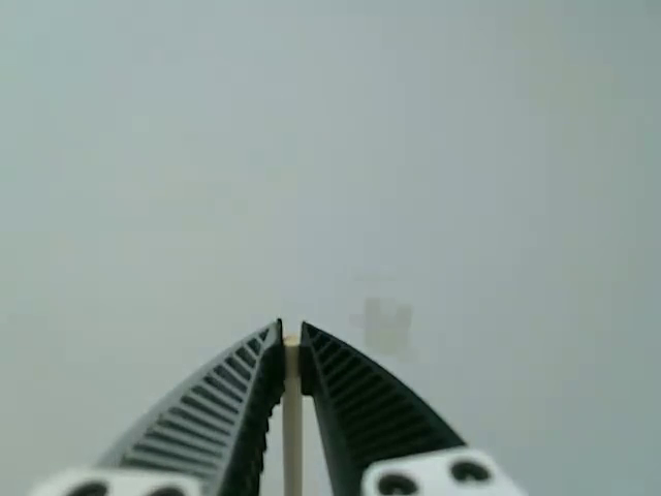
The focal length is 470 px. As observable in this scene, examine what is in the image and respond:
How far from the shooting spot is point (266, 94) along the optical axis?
39.3cm

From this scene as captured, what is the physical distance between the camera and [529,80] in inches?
16.22

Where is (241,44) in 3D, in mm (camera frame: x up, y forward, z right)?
(164, 390, -65)

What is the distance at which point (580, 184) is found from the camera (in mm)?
419

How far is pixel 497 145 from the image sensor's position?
411mm

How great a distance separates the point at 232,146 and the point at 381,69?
0.142 meters

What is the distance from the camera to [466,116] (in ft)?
1.340

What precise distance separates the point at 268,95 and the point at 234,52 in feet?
0.144

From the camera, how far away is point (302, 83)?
1.298ft

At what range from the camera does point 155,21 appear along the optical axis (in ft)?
1.258

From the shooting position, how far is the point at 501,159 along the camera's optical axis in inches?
16.23

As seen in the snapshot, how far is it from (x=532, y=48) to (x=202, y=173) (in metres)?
0.304

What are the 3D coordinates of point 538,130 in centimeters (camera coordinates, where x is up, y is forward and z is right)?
(9.9, 41.4, 19.2)

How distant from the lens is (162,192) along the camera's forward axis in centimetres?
38.8

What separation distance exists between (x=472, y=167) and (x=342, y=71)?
139mm

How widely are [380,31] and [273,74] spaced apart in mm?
99

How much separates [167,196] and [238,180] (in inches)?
2.32

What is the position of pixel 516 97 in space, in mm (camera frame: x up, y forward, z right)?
(127, 412, 172)
